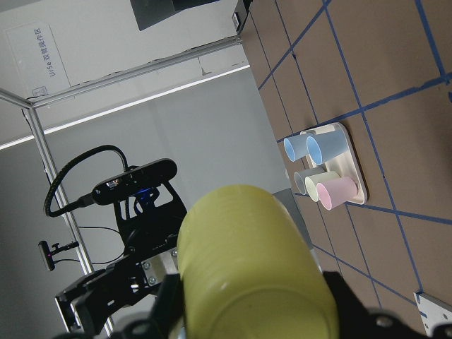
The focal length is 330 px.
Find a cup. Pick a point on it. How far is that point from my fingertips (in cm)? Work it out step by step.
Where the fingertips would meet: at (251, 287), depth ≈ 16.0 cm
Cup: at (335, 192), depth ≈ 85.2 cm
Forward = object depth - fingertip depth = 85.2 - 16.0 = 69.2 cm
Right of the fingertips ≈ 26.7 cm
Down from the fingertips ≈ 0.2 cm
Total distance = √(forward² + right² + down²) = √(69.2² + 26.7² + 0.2²) = 74.2 cm
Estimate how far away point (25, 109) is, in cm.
136.1
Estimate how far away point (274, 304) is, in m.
0.111
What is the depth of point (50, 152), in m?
1.412
